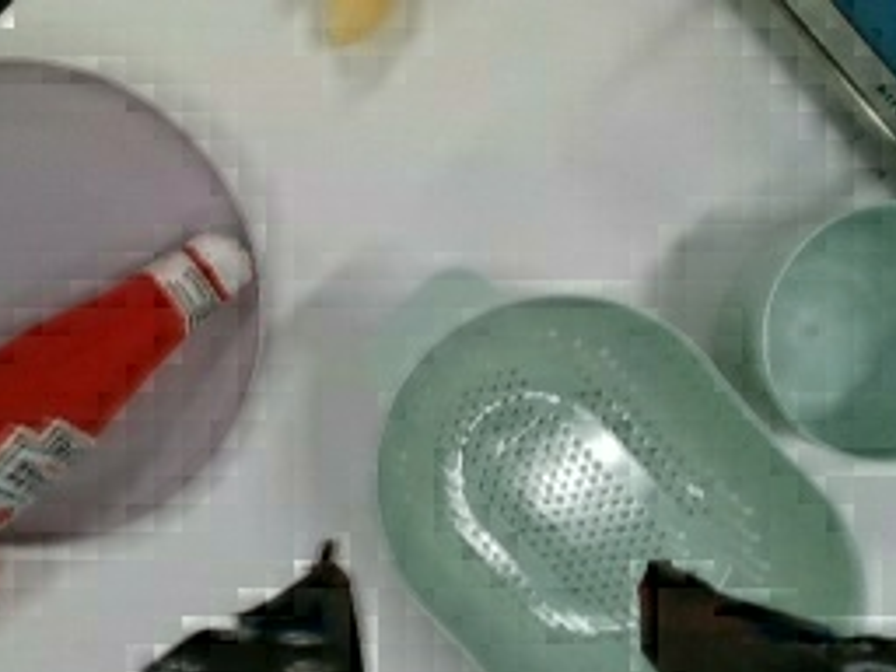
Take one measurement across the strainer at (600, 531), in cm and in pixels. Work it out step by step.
Real size ≈ 17.6 cm
Edge pixels: (470, 651), (741, 402)
Apparent size = sqrt((741 - 470)^2 + (651 - 402)^2) = 368 px
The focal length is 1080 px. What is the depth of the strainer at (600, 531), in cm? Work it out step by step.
Depth = focal length * real size / apparent size = 1080 * 17.6 / 368 = 51.7 cm
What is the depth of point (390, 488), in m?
0.533
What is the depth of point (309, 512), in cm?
58.3
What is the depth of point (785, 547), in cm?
51.7
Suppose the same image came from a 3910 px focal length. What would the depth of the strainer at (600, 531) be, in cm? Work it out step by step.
Depth = focal length * real size / apparent size = 3910 * 17.6 / 368 = 187.0 cm
